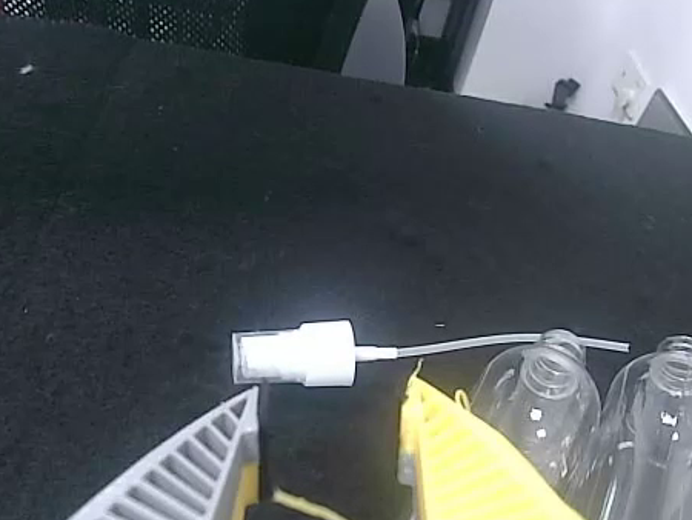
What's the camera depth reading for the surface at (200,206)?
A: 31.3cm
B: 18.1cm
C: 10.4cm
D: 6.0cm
A
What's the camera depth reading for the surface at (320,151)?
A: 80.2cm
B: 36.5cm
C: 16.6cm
B
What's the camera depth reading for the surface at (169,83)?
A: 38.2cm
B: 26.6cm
A
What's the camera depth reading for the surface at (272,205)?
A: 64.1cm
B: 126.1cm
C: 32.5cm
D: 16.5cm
C
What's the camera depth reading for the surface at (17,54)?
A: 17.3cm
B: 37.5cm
B
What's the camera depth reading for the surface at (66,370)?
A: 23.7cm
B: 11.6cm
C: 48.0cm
A
